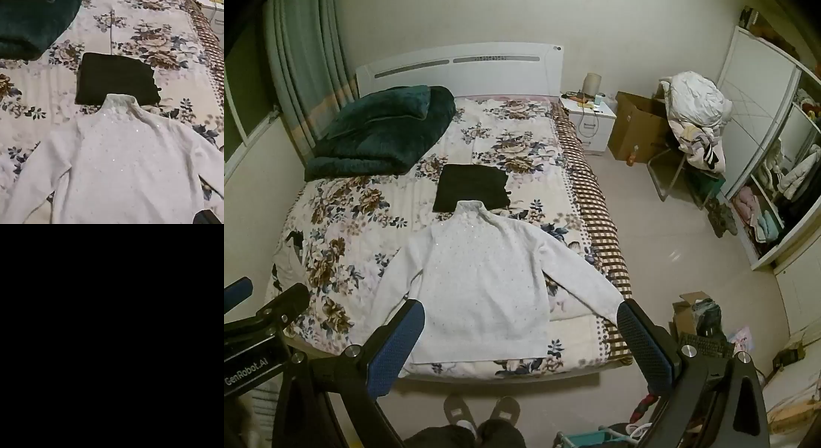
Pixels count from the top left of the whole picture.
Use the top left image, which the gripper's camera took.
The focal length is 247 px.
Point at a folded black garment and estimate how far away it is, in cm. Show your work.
Pixel: (117, 84)
Edges: (77, 78), (154, 81)
Size in pixels = √((154 − 77)² + (81 − 78)²) = 77 px
Physical size ≈ 30.1 cm
Distance from the camera = focal length × physical size / size in pixels = 247 × 30.1 / 77 = 96.6 cm
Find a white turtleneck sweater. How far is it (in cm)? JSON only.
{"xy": [125, 184], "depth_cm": 71.4}
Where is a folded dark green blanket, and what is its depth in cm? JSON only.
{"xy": [0, 16], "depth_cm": 98.0}
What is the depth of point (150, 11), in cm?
127.9
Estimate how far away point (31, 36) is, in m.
0.96
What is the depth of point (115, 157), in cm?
76.7
